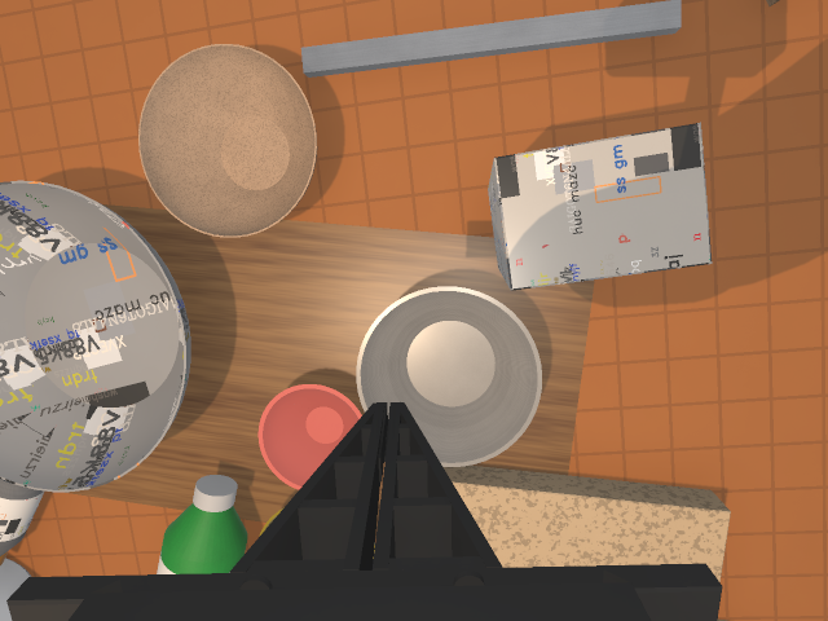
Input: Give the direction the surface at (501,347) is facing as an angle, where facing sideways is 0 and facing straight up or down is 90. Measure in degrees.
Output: 36 degrees
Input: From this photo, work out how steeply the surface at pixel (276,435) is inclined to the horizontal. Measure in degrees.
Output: 53 degrees
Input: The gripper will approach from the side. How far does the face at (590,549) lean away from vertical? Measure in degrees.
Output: 90 degrees
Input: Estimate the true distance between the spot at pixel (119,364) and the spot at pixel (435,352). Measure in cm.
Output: 25 cm
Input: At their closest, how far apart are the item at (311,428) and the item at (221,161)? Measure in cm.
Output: 11 cm
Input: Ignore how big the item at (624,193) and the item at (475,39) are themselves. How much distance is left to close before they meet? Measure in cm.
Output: 8 cm
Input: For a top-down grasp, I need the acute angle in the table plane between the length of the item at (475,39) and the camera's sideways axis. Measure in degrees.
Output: 4 degrees
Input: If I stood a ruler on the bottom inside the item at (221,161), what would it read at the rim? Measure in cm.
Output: 5 cm
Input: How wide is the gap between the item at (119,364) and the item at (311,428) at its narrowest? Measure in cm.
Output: 5 cm
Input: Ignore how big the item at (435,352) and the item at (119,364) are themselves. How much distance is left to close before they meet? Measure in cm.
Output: 11 cm
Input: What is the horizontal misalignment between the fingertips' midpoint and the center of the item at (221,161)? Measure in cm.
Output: 18 cm
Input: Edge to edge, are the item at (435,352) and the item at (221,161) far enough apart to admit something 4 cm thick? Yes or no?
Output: yes
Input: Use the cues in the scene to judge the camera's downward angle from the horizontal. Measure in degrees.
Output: 79 degrees
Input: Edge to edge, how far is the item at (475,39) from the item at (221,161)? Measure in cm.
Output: 2 cm
